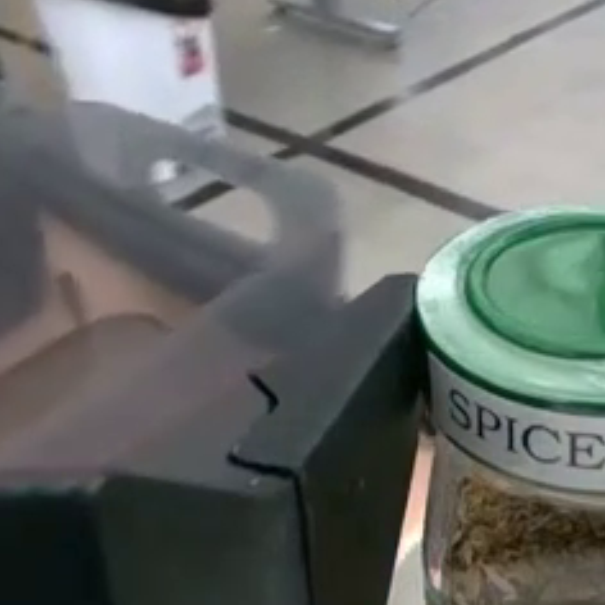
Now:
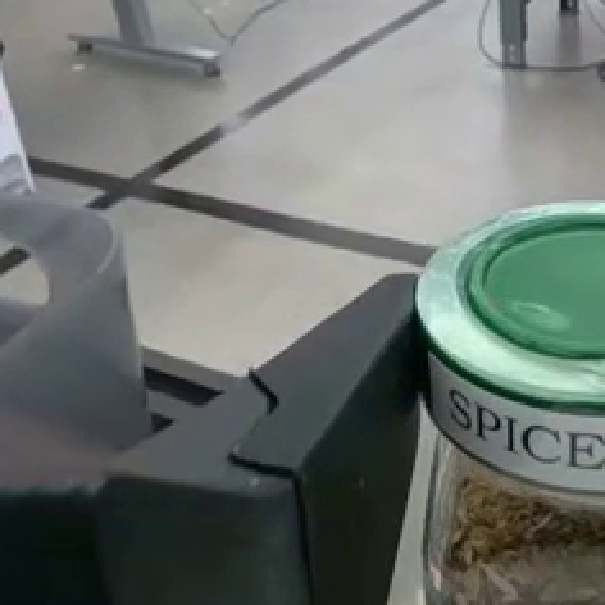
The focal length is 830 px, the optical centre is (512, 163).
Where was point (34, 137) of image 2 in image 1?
[230, 89]
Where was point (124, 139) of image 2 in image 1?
[305, 100]
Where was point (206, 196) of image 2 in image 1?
[373, 161]
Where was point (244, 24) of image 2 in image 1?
[425, 2]
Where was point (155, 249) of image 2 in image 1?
hidden
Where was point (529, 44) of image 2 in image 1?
out of view
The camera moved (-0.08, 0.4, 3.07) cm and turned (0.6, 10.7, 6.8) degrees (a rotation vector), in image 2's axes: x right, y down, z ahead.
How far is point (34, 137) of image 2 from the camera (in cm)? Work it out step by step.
Same point in image 1: (230, 89)
Lens distortion: small
Corrected for the turn = (230, 89) rotated by (-0.6, -10.7, -6.8) degrees = (37, 138)
Disparity in x = 37 - 34 = 3 px, too small to triangulate
Depth ≈ 237.2 cm
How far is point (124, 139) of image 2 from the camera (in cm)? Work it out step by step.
Same point in image 1: (305, 100)
Lens distortion: small
Corrected for the turn = (305, 100) rotated by (-0.6, -10.7, -6.8) degrees = (125, 141)
Disparity in y = 141 - 139 = 2 px, too small to triangulate
Depth ≈ 234.5 cm
